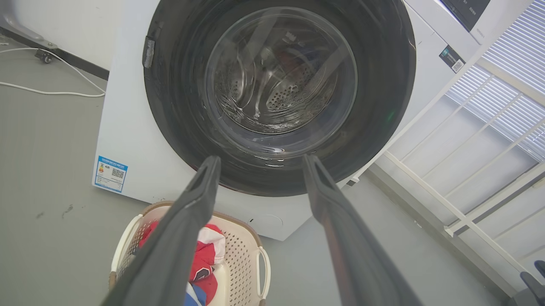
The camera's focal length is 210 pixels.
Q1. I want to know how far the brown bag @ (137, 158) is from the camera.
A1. I don't see a brown bag.

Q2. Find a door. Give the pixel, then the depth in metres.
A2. (383, 85), 0.388 meters

